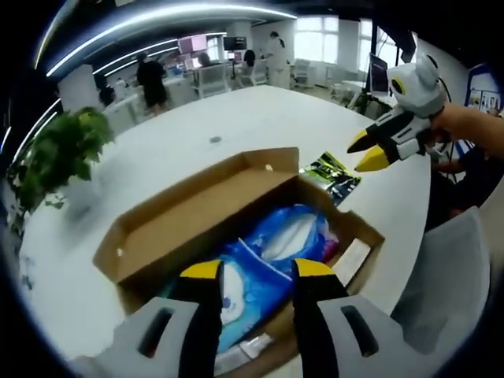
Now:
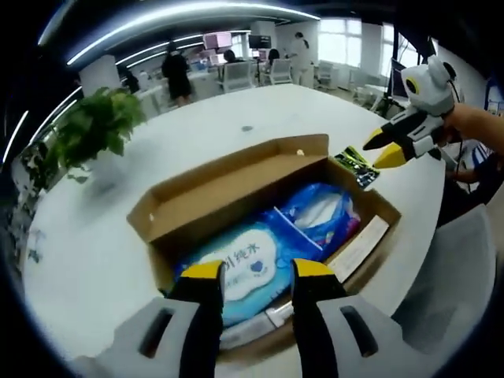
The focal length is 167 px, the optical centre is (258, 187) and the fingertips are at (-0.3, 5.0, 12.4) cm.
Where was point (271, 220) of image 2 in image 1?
[236, 252]
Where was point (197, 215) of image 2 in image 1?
[164, 249]
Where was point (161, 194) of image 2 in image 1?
[128, 224]
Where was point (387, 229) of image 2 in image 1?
[368, 253]
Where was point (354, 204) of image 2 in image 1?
[330, 225]
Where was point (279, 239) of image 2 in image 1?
[247, 272]
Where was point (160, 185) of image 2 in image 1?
[127, 214]
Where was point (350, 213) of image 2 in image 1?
[325, 235]
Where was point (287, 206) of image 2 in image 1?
[253, 236]
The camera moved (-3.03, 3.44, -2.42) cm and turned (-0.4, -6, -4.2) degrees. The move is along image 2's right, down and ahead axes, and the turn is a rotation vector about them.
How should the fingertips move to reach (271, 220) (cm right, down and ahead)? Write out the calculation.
In image 1: (236, 252)
Lens distortion: too large to triangulate
Depth ~ 22.2 cm
Right of the camera = (x - centre x) * depth / focal length = (271 - 258) * 22.2 / 167 = 1.7 cm
Down from the camera = (y - centre y) * depth / focal length = (220 - 187) * 22.2 / 167 = 4.4 cm
Offset = (right, down, depth) - fingertips = (1.7, 4.4, 22.2) - (-0.3, 5.0, 12.4) = (2.0, -0.6, 9.8) cm
Is that point where the fingertips would close? no
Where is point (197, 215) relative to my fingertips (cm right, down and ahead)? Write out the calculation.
In image 1: (164, 249)
Lens distortion: too large to triangulate
Depth ~ 19.0 cm
Right of the camera ~ -7.3 cm
Down from the camera ~ 3.3 cm
Offset = (right, down, depth) - fingertips = (-7.3, 3.3, 19.0) - (-0.3, 5.0, 12.4) = (-7.0, -1.7, 6.6) cm
Is that point where the fingertips would close? no
